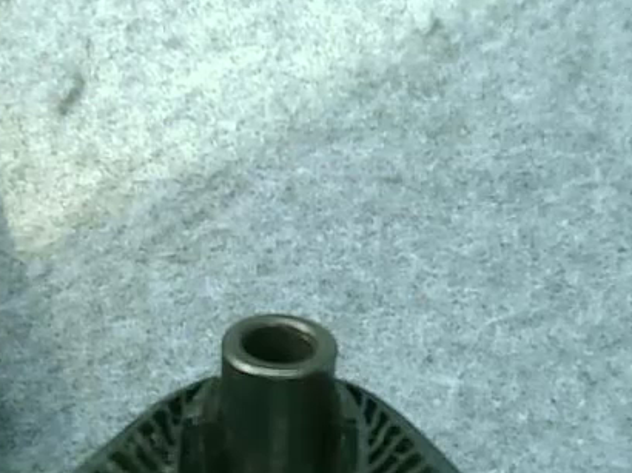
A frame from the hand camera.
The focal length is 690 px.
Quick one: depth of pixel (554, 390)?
About 16.4 centimetres

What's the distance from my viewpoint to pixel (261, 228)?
About 18.2 centimetres

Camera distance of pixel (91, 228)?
About 18.7 centimetres

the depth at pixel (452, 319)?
About 17.1 centimetres

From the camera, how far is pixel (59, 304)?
About 18.3 centimetres

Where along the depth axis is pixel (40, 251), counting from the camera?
About 18.7 centimetres

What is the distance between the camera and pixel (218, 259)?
About 18.1 centimetres

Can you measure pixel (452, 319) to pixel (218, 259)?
About 6.2 centimetres

